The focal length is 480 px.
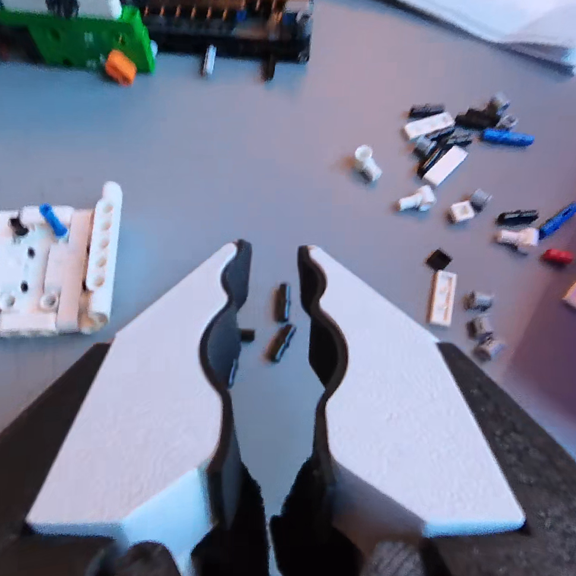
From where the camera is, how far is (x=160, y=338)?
9.6cm

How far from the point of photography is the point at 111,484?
0.220 feet

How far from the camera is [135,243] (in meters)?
0.210

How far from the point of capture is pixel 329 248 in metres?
0.212

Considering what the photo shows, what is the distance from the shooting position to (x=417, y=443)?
0.074 m

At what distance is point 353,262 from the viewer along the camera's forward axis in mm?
210

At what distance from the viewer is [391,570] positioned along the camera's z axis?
0.057 meters

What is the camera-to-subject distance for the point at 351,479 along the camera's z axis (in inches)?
2.70
